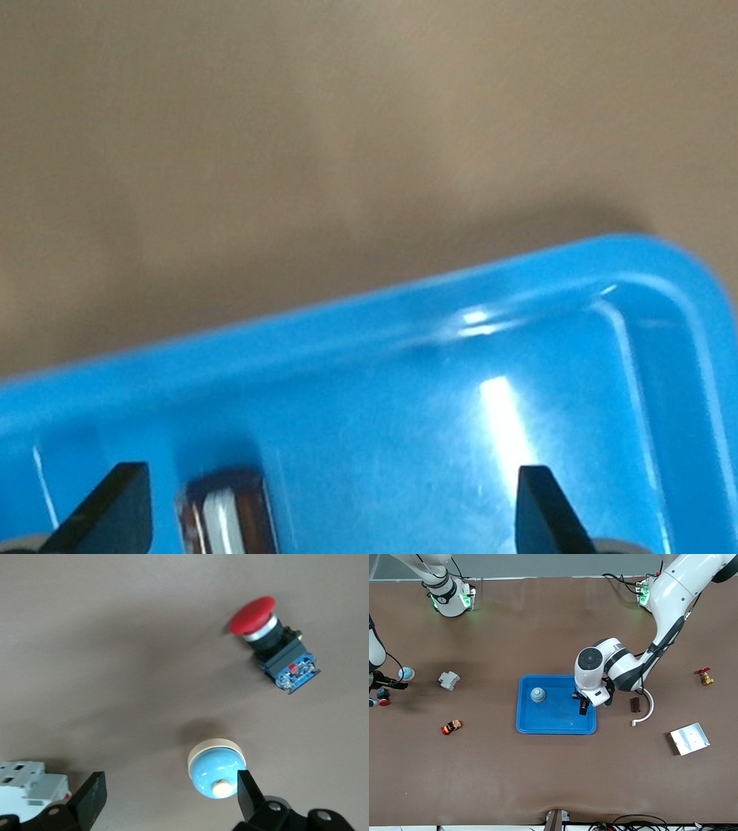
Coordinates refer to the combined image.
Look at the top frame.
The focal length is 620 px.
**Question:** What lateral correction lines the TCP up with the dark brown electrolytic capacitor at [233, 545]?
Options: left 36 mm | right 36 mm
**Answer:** left 36 mm

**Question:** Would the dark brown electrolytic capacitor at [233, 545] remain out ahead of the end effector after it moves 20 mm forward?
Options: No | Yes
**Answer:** Yes

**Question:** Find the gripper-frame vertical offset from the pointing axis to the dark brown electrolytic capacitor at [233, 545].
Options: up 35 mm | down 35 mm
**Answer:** down 35 mm

